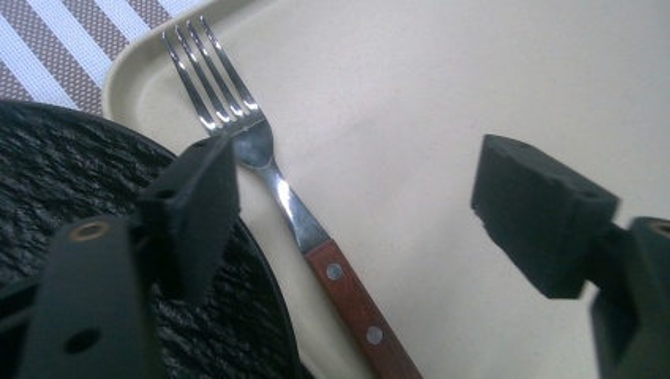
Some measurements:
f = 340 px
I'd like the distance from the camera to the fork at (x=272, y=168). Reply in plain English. That's 14.6cm.
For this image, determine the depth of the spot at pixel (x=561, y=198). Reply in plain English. Somewhere near 7.7cm.
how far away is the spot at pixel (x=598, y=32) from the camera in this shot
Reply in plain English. Looks like 20.4cm.
